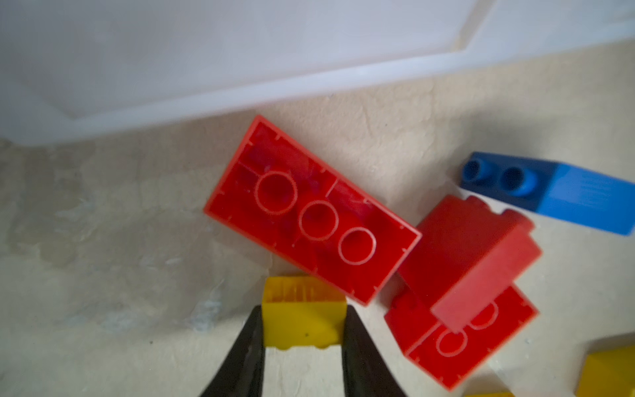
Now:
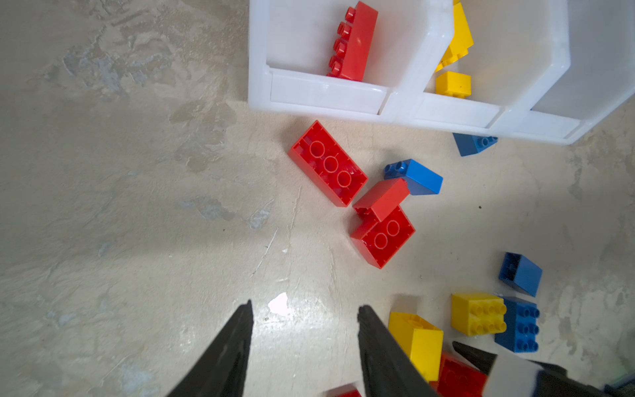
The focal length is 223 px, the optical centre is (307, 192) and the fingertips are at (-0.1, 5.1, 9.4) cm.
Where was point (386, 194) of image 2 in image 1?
[473, 272]
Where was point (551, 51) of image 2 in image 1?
out of view
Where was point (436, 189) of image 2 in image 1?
[624, 229]
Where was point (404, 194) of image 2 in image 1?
[525, 261]
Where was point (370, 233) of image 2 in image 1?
[428, 338]
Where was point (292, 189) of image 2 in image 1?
[256, 255]
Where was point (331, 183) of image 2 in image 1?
[325, 263]
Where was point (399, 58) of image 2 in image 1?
out of view
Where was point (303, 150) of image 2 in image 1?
[243, 203]
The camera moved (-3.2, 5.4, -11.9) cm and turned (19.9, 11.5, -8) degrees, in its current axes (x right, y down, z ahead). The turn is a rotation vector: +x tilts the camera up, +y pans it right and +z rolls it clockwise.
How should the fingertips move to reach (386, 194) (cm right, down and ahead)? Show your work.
Same point in image 1: (473, 272)
Lens distortion: small
Corrected for the turn = (473, 272) rotated by (-19.9, -11.5, 8) degrees = (420, 381)
Disparity in y = 381 - 194 = 187 px
Pixels from centre = 381 - 192 = 189 px
Depth = (focal length * move down - pixels from centre * move ahead) / disparity = (223 * 5.4 - 189 * (-11.9)) / 187 = (1204.2 - (-2249.1)) / 187 = 3453.3 / 187 = 18.5 cm
Right of the camera = (x - centre x) * depth / focal length = (386 - 307) * 18.5 / 223 = 6.6 cm
Down from the camera = (y - centre y) * depth / focal length = (194 - 192) * 18.5 / 223 = 0.2 cm
From the fingertips = (right, down, depth) - fingertips = (6.6, 0.2, 18.5) - (-0.1, 5.1, 9.4) = (6.7, -4.9, 9.1) cm
Between the fingers? no
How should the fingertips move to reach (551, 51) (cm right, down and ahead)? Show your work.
Same point in image 1: out of view, so can't triangulate
Estimated depth ≈ 17.9 cm
Right of the camera ≈ 19.7 cm
Down from the camera ≈ -10.6 cm
From the fingertips = (right, down, depth) - fingertips = (19.7, -10.6, 17.9) - (-0.1, 5.1, 9.4) = (19.8, -15.7, 8.5) cm
Between the fingers? no
